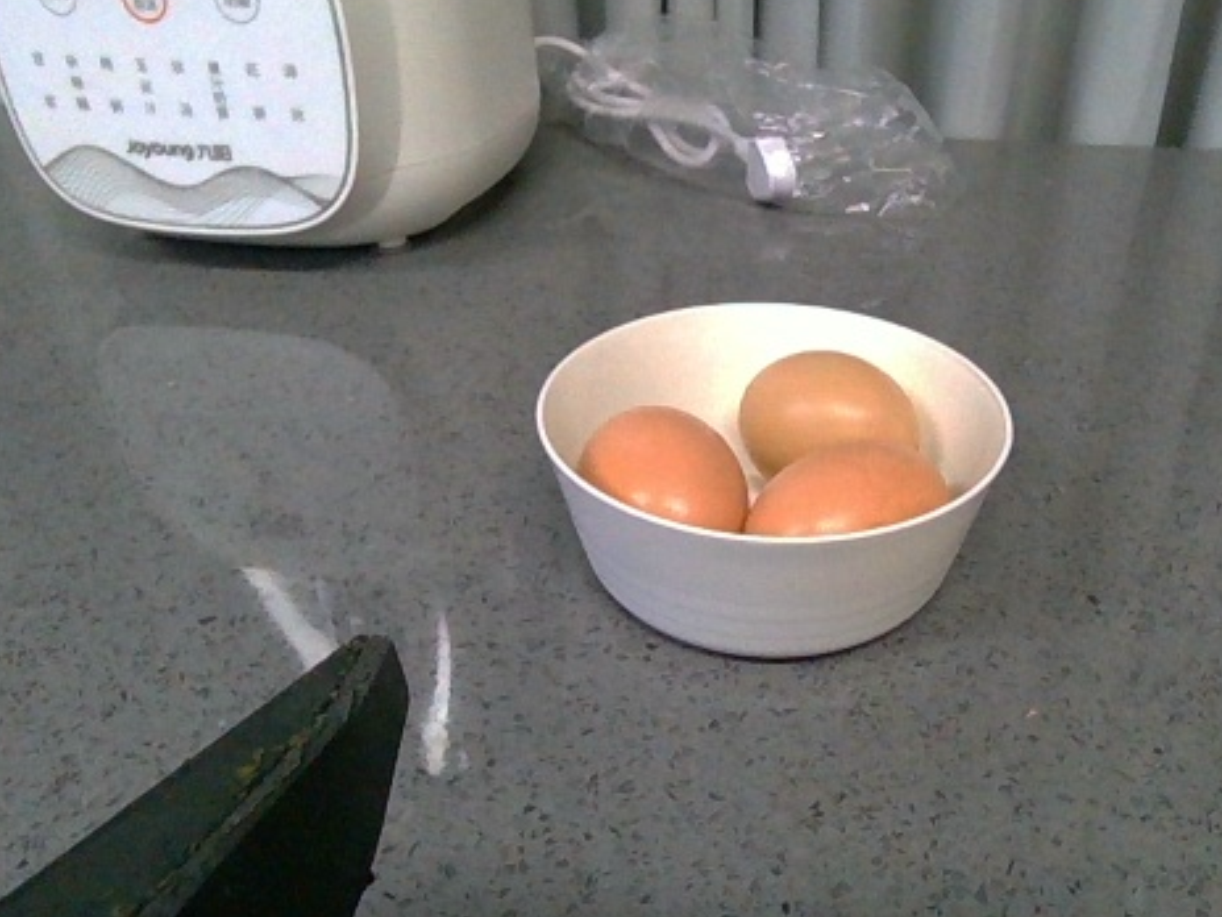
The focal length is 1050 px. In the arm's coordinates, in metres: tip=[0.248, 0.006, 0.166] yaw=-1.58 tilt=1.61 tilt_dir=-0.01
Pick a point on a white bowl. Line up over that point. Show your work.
White bowl: pixel (738, 594)
Spot straight below the gripper: below the image
Offset right in the image ≈ -0.007 m
Offset up in the image ≈ 0.112 m
Image right, in the arm's axes = (cos(yaw), sin(yaw)) = (cos(-1.58), sin(-1.58)) = (-0.009, -1.000)
Image up, in the arm's axes = (-sin(yaw), cos(yaw)) = (1.000, -0.009)
Move = offset right × image right + offset up × image up = -0.007 × (-0.009, -1.000) + 0.112 × (1.000, -0.009) = (0.112, 0.006) m
Target = tip + move = (0.248, 0.006) + (0.112, 0.006) = (0.360, 0.012) m
Distance to move = √(0.112² + 0.006²) = 0.112 m
Lined up before moving (within 0.02 m)? 0.112 ≥ 0.02, so no
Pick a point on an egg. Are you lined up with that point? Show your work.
Egg: pixel (657, 459)
Spot straight below the gripper: below the image
Offset right in the image ≈ -0.026 m
Offset up in the image ≈ 0.146 m
Image right, in the arm's axes = (cos(yaw), sin(yaw)) = (cos(-1.58), sin(-1.58)) = (-0.009, -1.000)
Image up, in the arm's axes = (-sin(yaw), cos(yaw)) = (1.000, -0.009)
Move = offset right × image right + offset up × image up = -0.026 × (-0.009, -1.000) + 0.146 × (1.000, -0.009) = (0.146, 0.025) m
Target = tip + move = (0.248, 0.006) + (0.146, 0.025) = (0.394, 0.031) m
Distance to move = √(0.146² + 0.025²) = 0.148 m
Lined up (within 0.02 m)? 0.148 ≥ 0.02, so no
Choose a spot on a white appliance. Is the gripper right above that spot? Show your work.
White appliance: pixel (254, 1)
Spot straight below the gripper: below the image
Offset right in the image ≈ -0.186 m
Offset up in the image ≈ 0.340 m
Image right, in the arm's axes = (cos(yaw), sin(yaw)) = (cos(-1.58), sin(-1.58)) = (-0.009, -1.000)
Image up, in the arm's axes = (-sin(yaw), cos(yaw)) = (1.000, -0.009)
Move = offset right × image right + offset up × image up = -0.186 × (-0.009, -1.000) + 0.340 × (1.000, -0.009) = (0.342, 0.183) m
Target = tip + move = (0.248, 0.006) + (0.342, 0.183) = (0.590, 0.189) m
Distance to move = √(0.342² + 0.183²) = 0.388 m
Lined up (within 0.02 m)? 0.388 ≥ 0.02, so no
